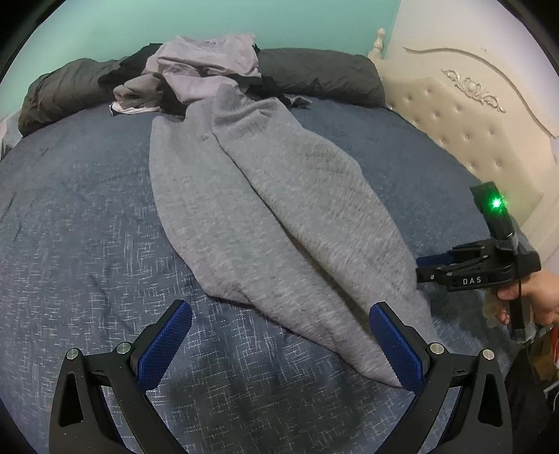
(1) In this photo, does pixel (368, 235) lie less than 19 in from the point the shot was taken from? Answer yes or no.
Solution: Yes
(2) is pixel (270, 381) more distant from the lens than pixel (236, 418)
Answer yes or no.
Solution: Yes
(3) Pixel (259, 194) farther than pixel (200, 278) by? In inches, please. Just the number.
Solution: 3.2
